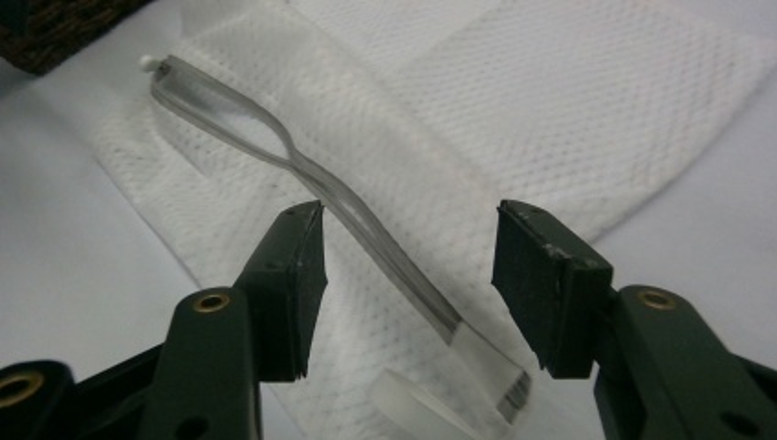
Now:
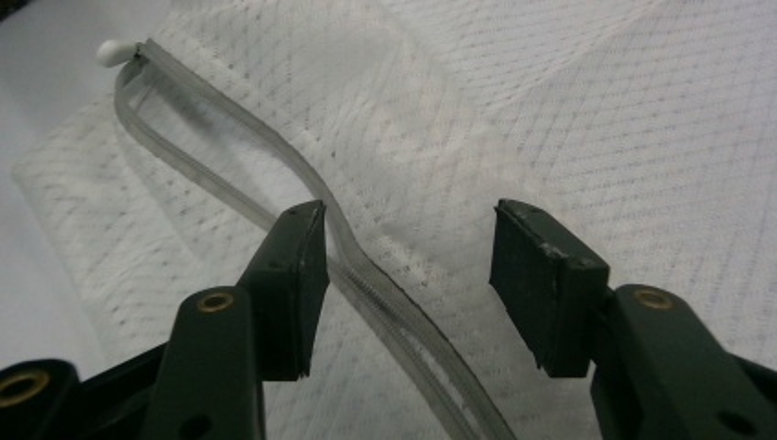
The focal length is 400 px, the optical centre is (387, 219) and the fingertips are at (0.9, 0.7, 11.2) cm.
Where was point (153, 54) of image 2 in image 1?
[173, 62]
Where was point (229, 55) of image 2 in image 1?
[220, 57]
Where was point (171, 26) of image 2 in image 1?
[183, 44]
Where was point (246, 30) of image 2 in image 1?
[228, 40]
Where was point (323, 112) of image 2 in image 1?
[277, 82]
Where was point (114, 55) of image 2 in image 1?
[148, 65]
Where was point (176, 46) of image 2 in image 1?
[187, 55]
